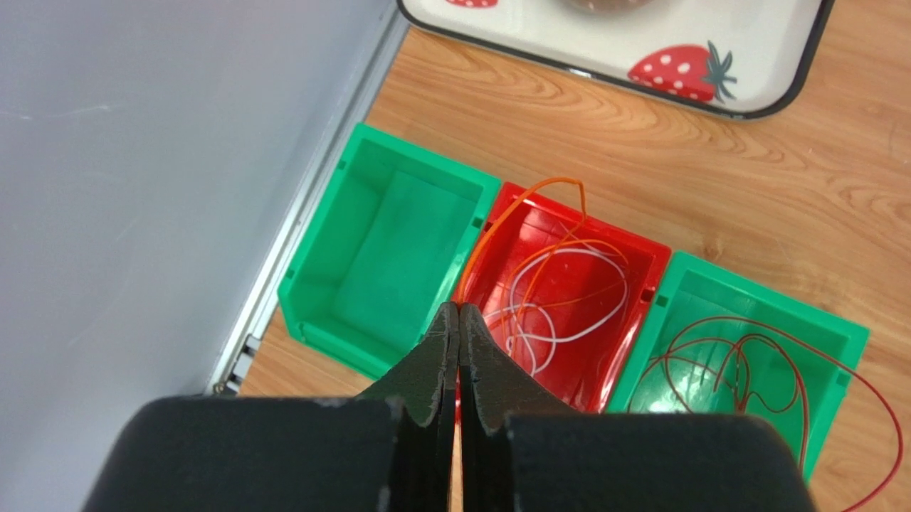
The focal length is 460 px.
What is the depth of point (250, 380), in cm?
41.9
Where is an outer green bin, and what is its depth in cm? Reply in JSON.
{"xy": [387, 244], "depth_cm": 41.0}
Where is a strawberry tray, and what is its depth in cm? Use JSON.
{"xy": [709, 54], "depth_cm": 38.1}
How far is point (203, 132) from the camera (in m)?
0.346
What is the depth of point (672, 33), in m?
0.388
